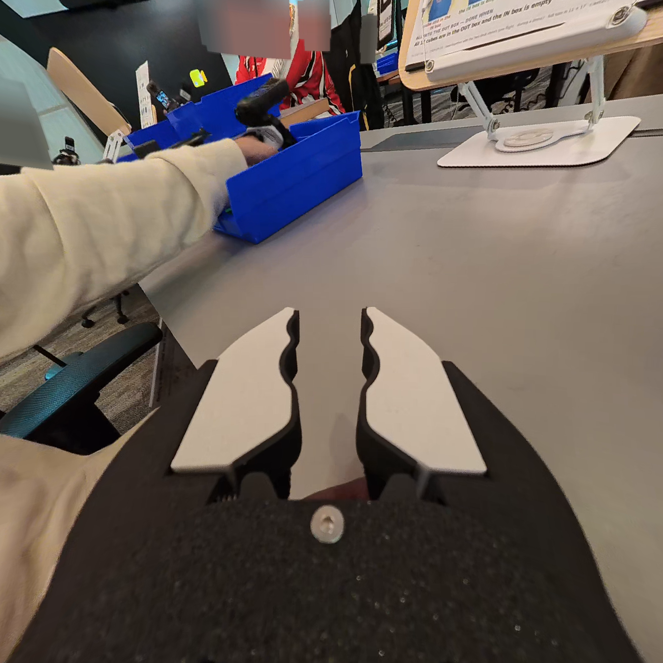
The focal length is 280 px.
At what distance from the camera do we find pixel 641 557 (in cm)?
11.2

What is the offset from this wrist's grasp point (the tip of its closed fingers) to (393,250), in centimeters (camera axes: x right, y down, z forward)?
(7.4, -8.6, 18.5)

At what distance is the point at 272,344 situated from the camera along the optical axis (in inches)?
3.92

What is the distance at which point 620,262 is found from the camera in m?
0.222

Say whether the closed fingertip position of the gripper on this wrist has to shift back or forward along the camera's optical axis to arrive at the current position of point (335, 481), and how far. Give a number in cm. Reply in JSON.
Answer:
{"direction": "forward", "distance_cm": 2.2}

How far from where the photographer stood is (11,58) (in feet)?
9.858

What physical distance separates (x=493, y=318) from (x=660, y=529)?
13.8 cm

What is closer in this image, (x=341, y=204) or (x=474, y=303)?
(x=474, y=303)

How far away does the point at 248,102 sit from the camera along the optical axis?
452 mm

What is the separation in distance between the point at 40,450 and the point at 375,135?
36.27 inches

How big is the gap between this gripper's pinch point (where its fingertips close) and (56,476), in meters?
0.337

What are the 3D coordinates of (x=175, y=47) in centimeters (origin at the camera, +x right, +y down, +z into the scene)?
(-167.3, -304.7, 298.4)

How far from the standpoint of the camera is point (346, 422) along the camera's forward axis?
0.191m

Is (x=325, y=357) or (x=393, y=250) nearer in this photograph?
(x=325, y=357)

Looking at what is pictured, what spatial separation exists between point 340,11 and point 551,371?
714.0 cm

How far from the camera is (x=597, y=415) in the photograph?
0.498 feet

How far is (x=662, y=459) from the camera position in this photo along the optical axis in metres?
0.132

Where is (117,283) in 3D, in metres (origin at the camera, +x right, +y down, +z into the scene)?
(-0.272, -0.061, 0.353)

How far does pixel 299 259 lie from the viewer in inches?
14.85

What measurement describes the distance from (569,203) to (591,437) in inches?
10.70

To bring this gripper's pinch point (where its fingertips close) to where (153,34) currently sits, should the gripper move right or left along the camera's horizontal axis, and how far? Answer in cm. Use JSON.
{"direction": "left", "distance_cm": 182.1}

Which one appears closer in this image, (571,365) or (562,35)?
(571,365)

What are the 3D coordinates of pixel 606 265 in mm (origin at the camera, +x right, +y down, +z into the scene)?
(222, -54, 224)

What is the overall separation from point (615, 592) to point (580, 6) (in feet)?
1.525

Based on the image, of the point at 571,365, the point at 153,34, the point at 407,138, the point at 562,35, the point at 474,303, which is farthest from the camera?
the point at 153,34

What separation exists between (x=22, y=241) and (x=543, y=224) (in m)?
0.522

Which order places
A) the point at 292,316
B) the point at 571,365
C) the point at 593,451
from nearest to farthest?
the point at 292,316 → the point at 593,451 → the point at 571,365
